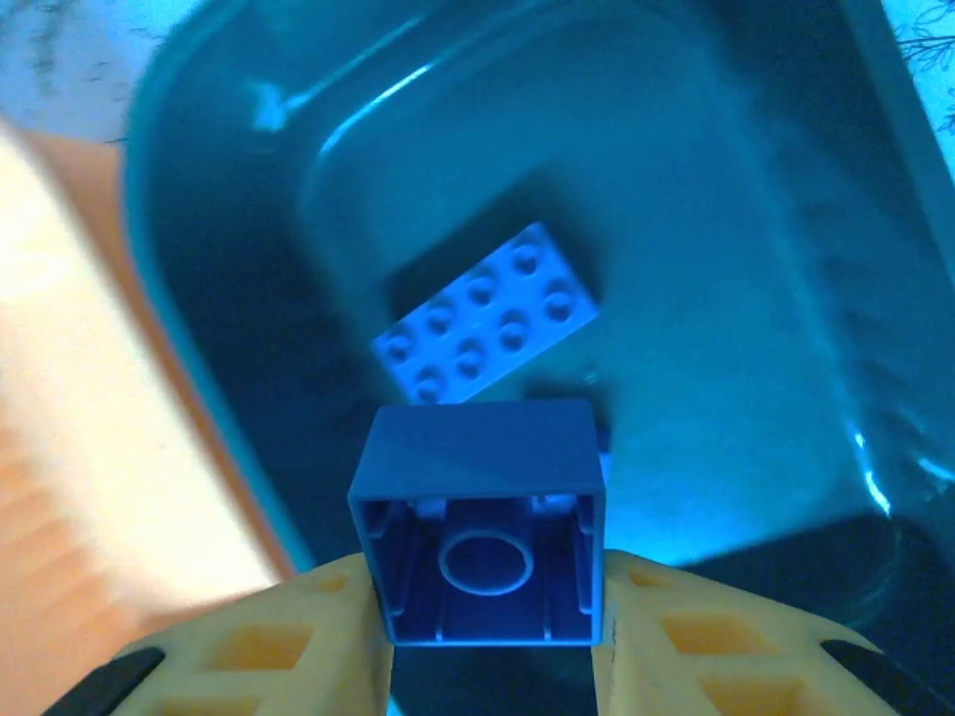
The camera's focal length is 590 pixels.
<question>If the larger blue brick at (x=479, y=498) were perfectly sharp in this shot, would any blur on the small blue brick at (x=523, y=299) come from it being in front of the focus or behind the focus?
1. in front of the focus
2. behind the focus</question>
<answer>2.</answer>
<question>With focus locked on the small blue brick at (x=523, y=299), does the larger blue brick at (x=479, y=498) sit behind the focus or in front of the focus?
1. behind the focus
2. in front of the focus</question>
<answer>2.</answer>
